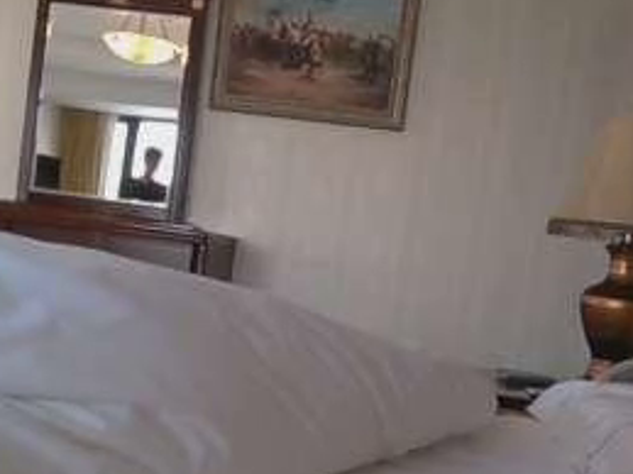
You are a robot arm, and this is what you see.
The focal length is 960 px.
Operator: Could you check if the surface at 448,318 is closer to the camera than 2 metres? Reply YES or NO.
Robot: NO
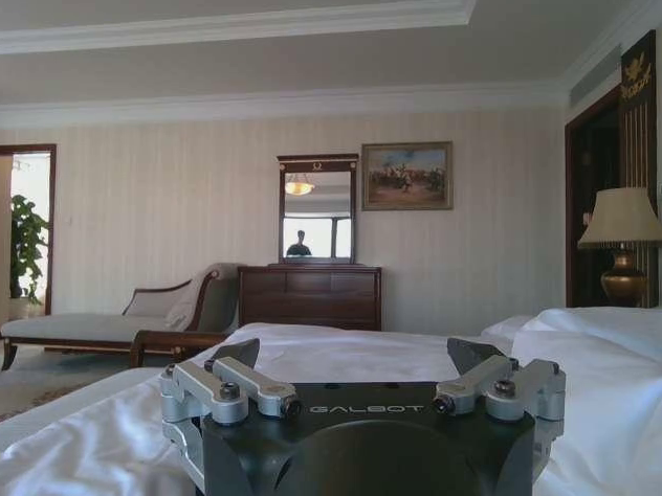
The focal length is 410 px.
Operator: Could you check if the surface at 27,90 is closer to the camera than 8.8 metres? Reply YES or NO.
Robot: YES
